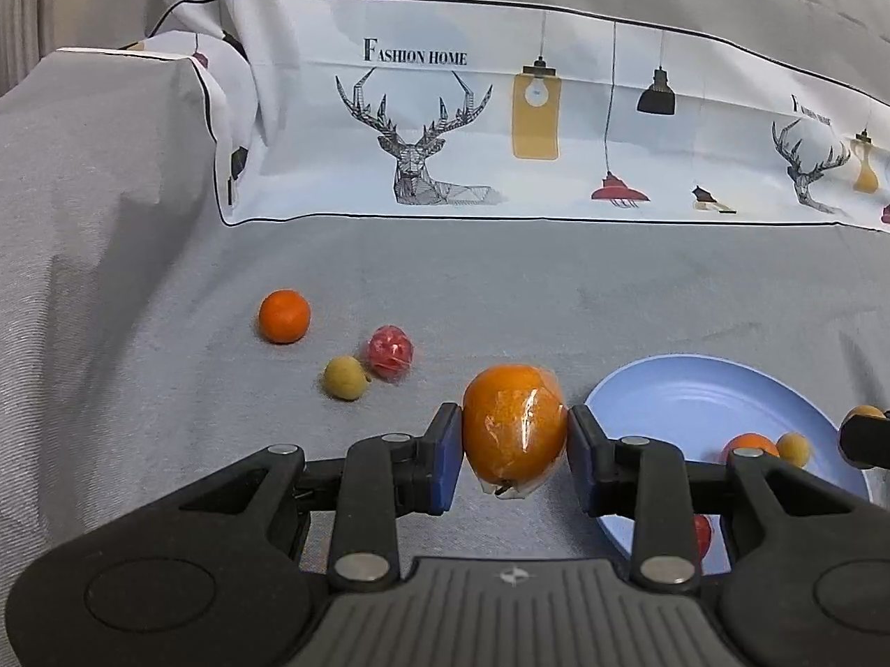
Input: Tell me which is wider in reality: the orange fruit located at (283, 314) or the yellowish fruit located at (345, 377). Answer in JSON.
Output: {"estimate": "orange fruit"}
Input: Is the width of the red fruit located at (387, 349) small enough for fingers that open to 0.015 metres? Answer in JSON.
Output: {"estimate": false}
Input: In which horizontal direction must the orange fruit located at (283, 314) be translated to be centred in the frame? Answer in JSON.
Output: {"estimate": "right"}
